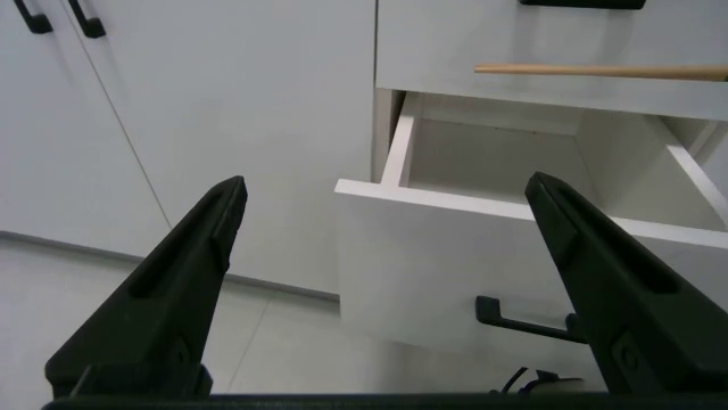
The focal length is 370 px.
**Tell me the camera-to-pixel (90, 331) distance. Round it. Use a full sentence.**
In this image, the depth of pixel (90, 331) is roughly 7 centimeters.

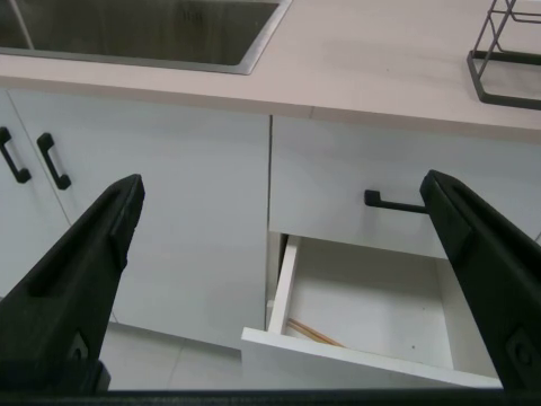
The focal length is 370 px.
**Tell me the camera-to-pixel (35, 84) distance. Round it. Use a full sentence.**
In this image, the depth of pixel (35, 84) is roughly 48 centimeters.

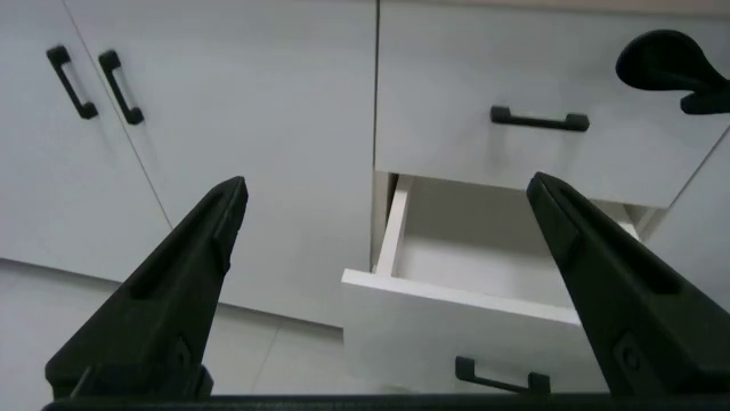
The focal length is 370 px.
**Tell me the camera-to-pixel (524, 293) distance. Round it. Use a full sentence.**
In this image, the depth of pixel (524, 293) is roughly 58 centimeters.

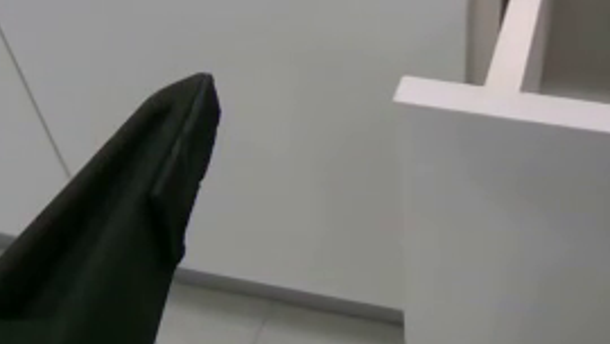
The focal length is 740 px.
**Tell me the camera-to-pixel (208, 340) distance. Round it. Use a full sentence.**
In this image, the depth of pixel (208, 340) is roughly 83 centimeters.

